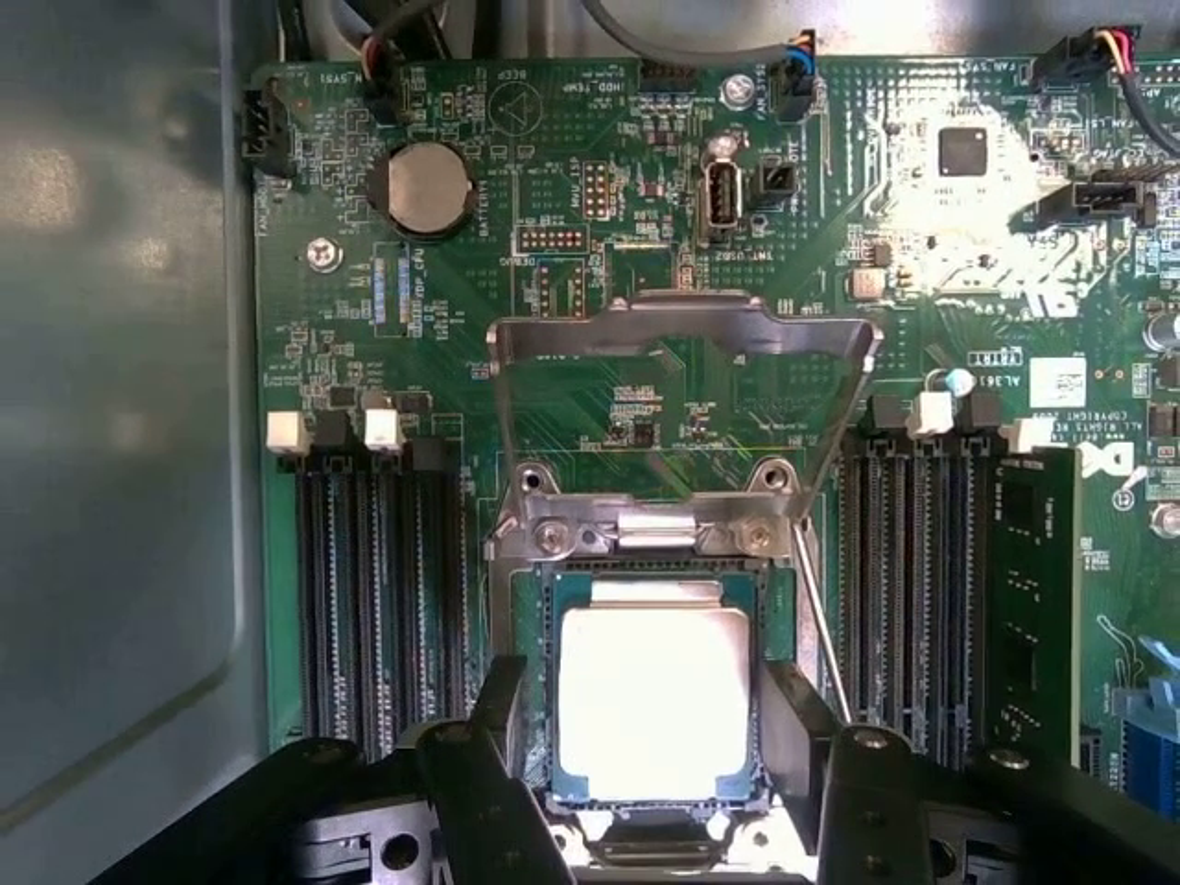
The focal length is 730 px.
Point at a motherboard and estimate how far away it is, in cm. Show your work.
Location: (489, 238)
Edges: (711, 71), (718, 803)
Size in pixels = √((718 - 711)² + (803 - 71)²) = 732 px
Real size ≈ 16.7 cm
Distance = focal length · real size / size in pixels = 730 · 16.7 / 732 = 16.7 cm
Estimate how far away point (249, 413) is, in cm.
16.5
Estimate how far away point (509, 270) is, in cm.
16.6
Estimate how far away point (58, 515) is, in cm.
10.8
